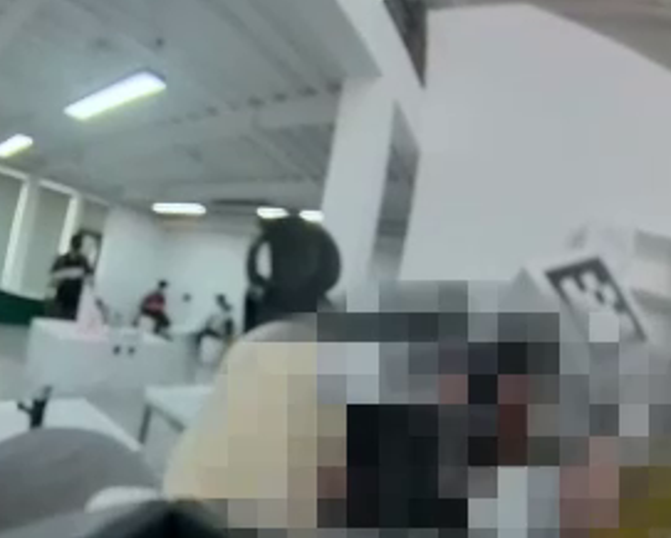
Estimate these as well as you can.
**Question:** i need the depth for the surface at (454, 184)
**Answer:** approx. 272 centimetres

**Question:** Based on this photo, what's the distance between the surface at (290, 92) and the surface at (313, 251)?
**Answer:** approx. 245 centimetres

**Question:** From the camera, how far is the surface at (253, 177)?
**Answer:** approx. 468 centimetres

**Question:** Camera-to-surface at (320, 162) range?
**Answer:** approx. 407 centimetres

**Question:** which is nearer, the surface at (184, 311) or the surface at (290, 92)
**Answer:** the surface at (290, 92)

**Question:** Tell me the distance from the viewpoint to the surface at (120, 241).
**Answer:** approx. 484 centimetres

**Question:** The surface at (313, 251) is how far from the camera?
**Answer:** approx. 73 centimetres

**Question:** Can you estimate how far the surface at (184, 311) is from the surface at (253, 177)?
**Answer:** approx. 235 centimetres

